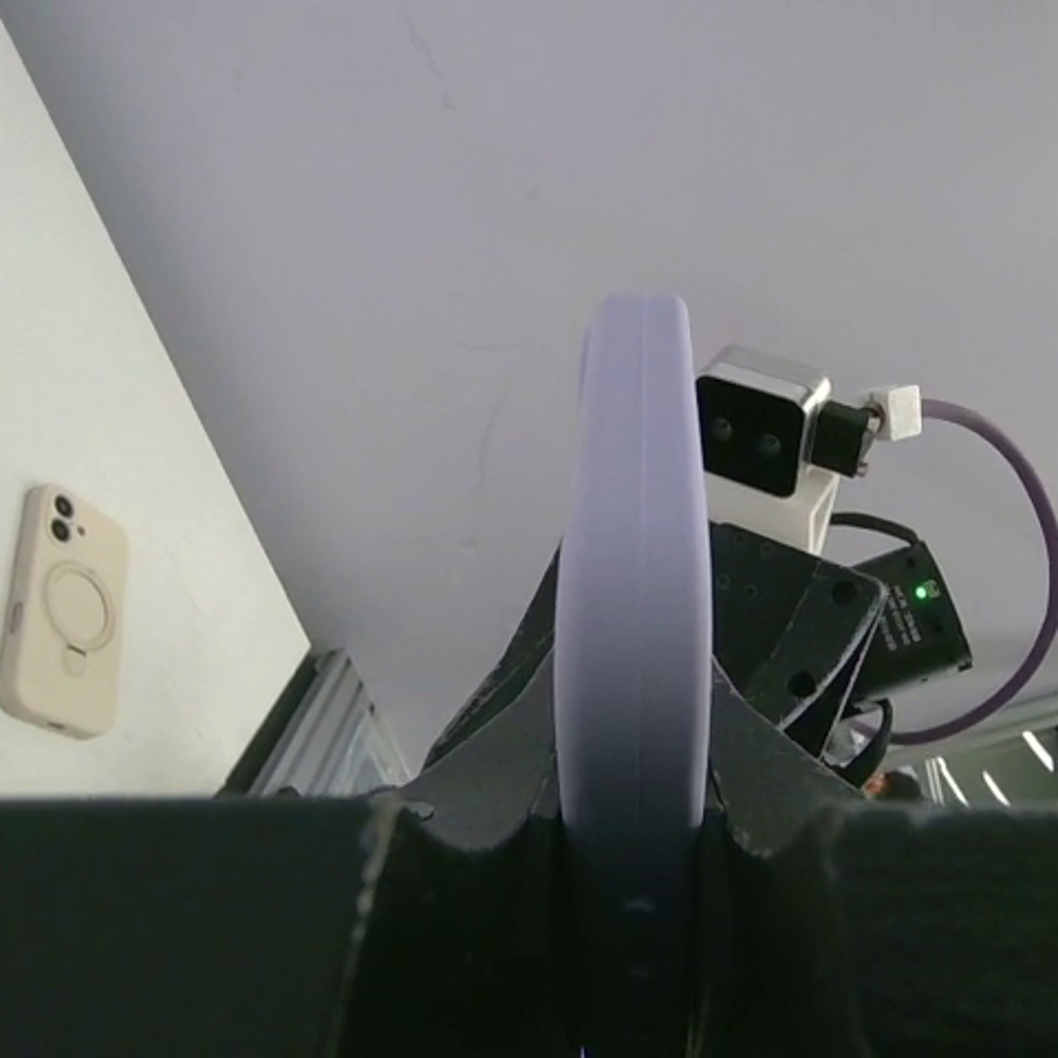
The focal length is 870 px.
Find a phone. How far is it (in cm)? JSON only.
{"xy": [62, 629], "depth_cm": 49.6}
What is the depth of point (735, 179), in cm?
73.5
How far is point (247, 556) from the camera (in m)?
0.753
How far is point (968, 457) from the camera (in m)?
0.836
